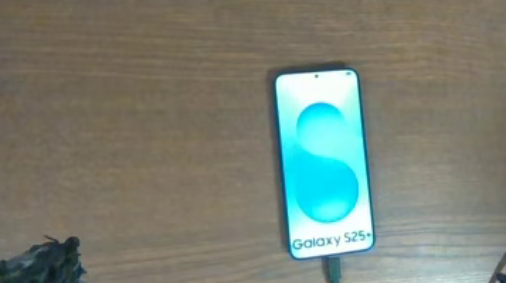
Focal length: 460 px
| the smartphone span across | 7 cm |
| depth of the smartphone | 40 cm |
| the smartphone long side | 16 cm |
